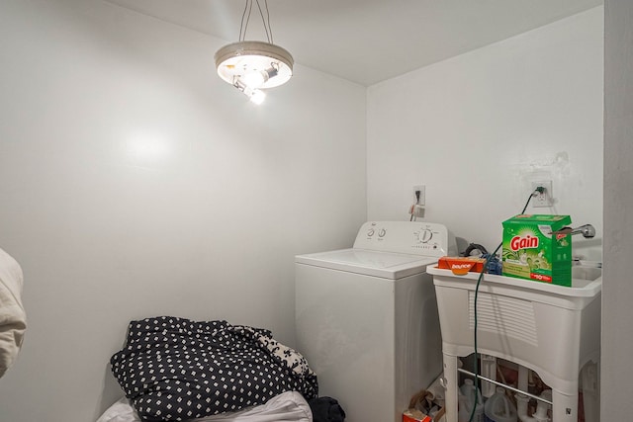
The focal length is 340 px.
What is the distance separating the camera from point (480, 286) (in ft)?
3.99

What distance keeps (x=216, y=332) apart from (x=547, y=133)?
175 cm

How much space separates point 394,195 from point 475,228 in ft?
1.81

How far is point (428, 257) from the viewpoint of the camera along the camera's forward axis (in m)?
1.66

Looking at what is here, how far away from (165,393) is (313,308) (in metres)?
0.74

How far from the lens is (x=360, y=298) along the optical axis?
1458 mm

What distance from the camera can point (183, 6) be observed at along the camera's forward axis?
55.1 inches

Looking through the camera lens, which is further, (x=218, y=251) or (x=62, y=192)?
(x=218, y=251)

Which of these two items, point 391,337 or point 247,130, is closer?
point 391,337

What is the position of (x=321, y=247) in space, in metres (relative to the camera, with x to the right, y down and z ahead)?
(0.03, 0.23, 2.09)

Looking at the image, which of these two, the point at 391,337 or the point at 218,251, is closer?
the point at 391,337

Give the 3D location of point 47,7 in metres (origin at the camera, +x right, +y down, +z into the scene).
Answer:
(-1.00, -0.76, 1.26)

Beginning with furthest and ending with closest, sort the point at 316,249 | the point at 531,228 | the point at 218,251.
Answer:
the point at 316,249, the point at 218,251, the point at 531,228

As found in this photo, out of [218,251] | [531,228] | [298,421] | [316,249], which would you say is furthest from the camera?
[316,249]

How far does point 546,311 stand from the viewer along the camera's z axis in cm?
107

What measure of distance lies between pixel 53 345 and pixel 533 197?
2.09 metres

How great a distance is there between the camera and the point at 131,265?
1438mm

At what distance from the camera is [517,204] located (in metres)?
1.63

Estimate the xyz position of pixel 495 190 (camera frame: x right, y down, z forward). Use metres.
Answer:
(0.90, -0.10, 1.71)

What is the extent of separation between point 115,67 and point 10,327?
122 cm

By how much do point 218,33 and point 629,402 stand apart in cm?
189

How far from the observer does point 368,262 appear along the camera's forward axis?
5.17 ft

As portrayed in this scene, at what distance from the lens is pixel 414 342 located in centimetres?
143
